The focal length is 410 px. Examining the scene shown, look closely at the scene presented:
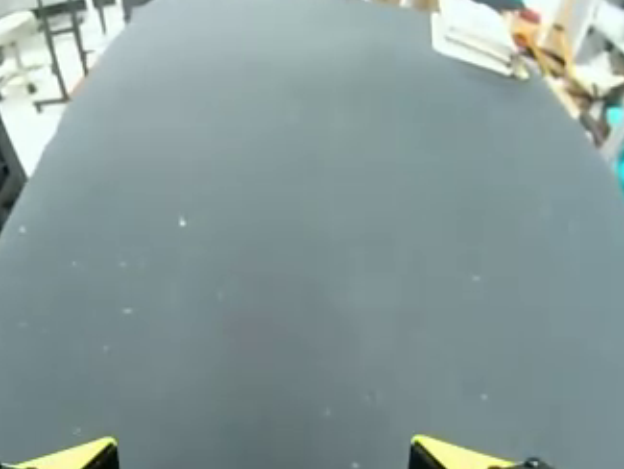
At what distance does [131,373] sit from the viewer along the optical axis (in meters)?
0.210

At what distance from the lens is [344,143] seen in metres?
0.377

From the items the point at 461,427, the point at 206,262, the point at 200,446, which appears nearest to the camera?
the point at 200,446

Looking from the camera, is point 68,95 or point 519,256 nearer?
point 519,256

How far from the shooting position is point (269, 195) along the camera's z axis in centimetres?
31.7

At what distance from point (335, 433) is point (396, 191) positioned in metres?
0.208

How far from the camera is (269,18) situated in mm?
587

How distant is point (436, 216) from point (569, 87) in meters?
3.027

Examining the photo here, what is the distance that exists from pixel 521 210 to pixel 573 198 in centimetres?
10.3

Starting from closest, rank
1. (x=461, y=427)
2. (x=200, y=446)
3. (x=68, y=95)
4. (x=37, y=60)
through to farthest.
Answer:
(x=200, y=446) → (x=461, y=427) → (x=68, y=95) → (x=37, y=60)

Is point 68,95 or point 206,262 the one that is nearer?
point 206,262

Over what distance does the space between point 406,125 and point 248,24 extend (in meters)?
0.318

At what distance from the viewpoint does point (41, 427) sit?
17.7cm

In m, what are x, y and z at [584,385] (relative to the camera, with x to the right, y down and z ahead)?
(0.214, 0.104, 0.247)

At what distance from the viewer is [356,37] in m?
0.569

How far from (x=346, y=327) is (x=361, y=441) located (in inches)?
2.85

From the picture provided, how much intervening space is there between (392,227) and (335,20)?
0.463 m

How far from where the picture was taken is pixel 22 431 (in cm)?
17.2

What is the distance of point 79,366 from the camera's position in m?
0.206

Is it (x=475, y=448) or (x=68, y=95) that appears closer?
(x=475, y=448)

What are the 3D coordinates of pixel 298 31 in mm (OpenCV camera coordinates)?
(-12, -304, 557)

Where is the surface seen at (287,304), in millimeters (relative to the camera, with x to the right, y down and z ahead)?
(-16, 44, 256)

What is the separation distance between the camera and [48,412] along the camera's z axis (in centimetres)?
18.4
